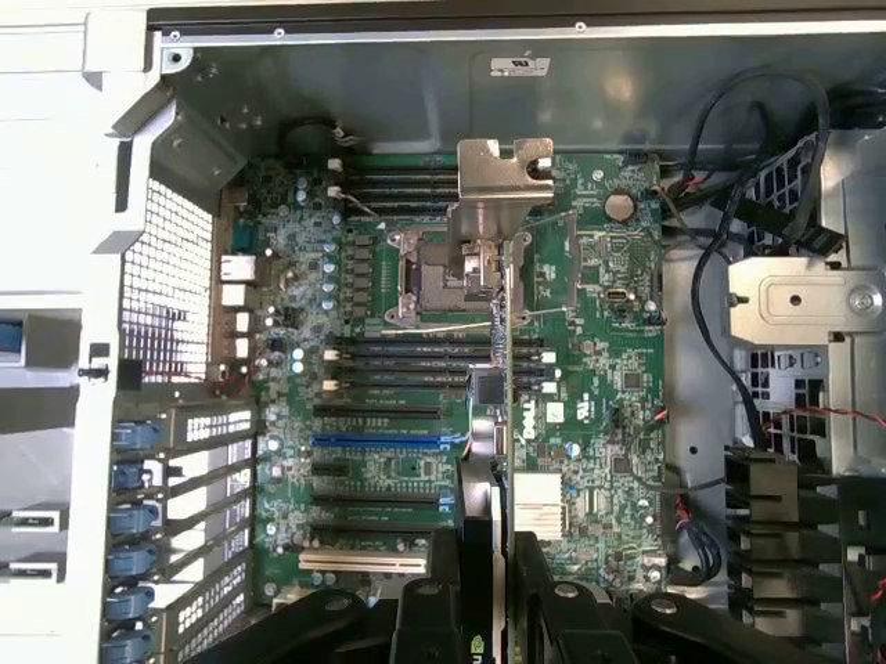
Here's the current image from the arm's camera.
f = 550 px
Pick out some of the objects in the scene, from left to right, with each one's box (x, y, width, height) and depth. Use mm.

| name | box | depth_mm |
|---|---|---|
| green computer motherboard | [235, 154, 429, 449] | 377 |
| black cable | [277, 116, 70, 40] | 358 |
| black cable | [662, 224, 84, 21] | 385 |
| black cable | [691, 169, 76, 281] | 327 |

